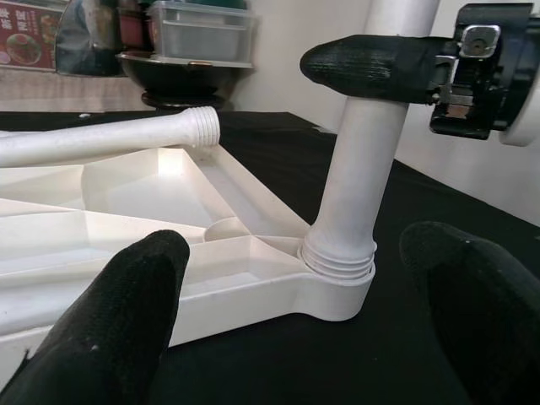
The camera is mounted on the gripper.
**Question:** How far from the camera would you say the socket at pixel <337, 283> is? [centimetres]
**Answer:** About 22.8 centimetres.

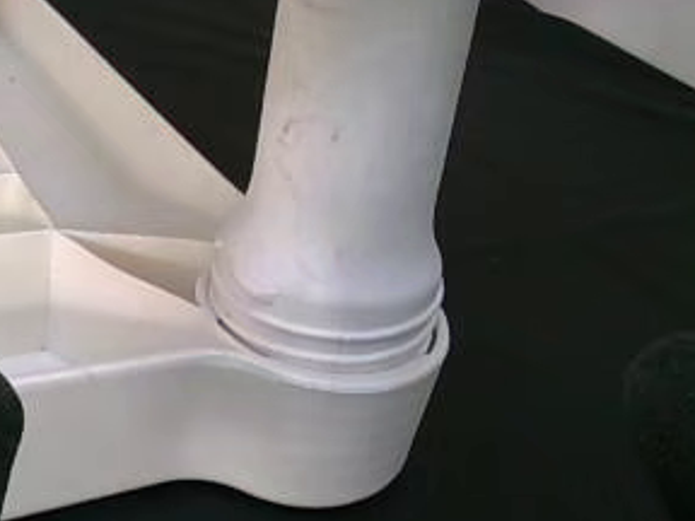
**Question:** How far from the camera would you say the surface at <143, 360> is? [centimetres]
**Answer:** About 19.1 centimetres.

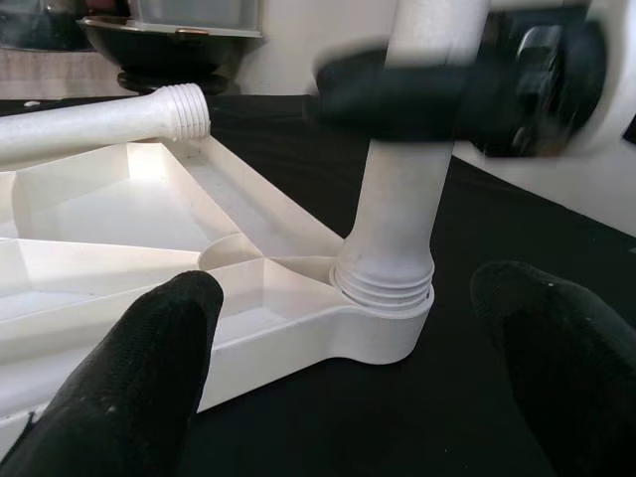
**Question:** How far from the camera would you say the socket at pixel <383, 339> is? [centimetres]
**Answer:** About 20.5 centimetres.

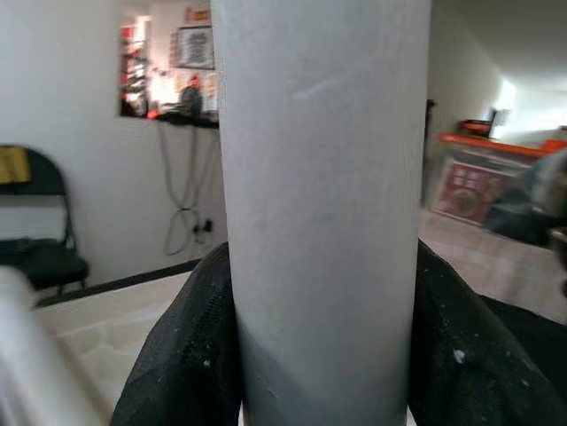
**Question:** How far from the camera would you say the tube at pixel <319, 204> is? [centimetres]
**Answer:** About 5.6 centimetres.

